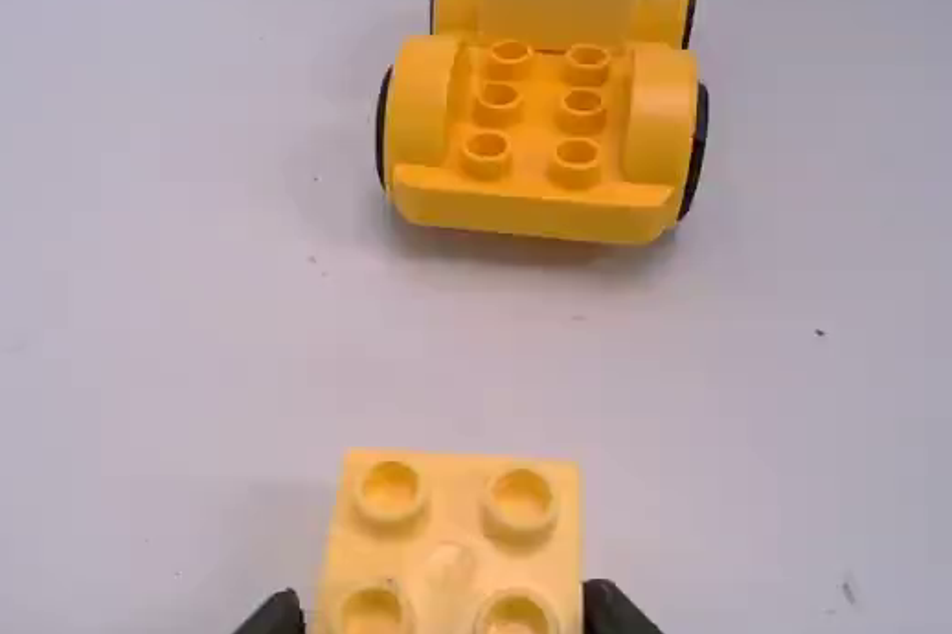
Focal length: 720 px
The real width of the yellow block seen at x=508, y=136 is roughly 2.2 in.
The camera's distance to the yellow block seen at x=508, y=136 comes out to 5.4 in.
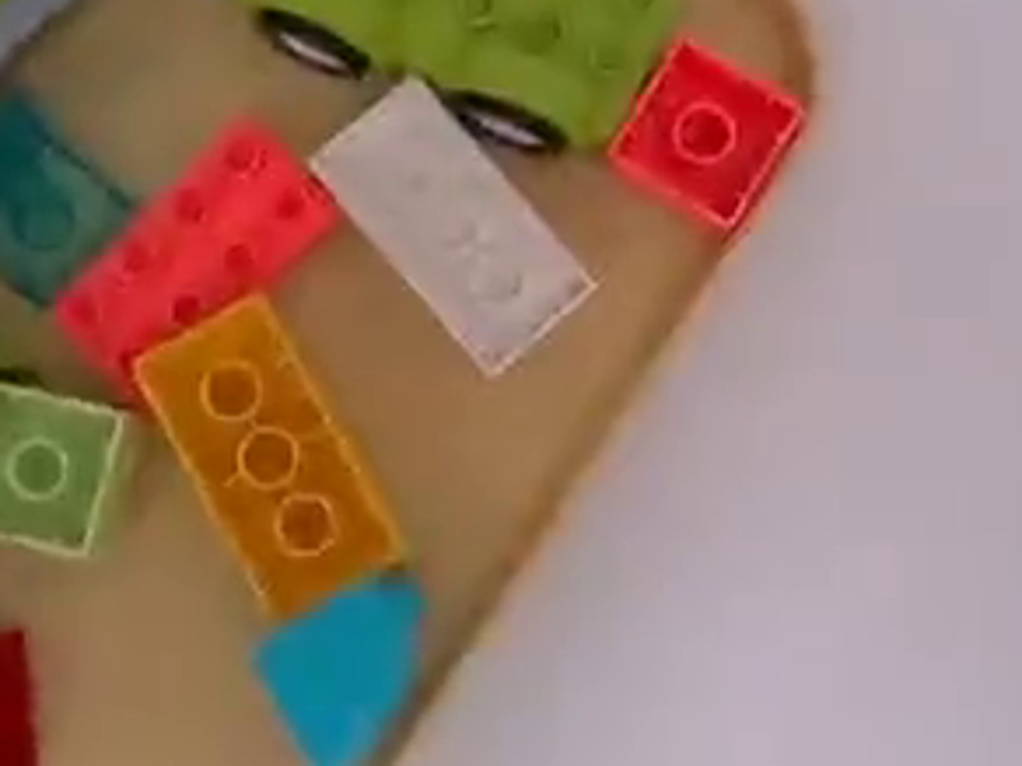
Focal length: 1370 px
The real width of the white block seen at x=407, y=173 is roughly 1.2 in.
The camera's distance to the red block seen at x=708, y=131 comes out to 12.0 in.
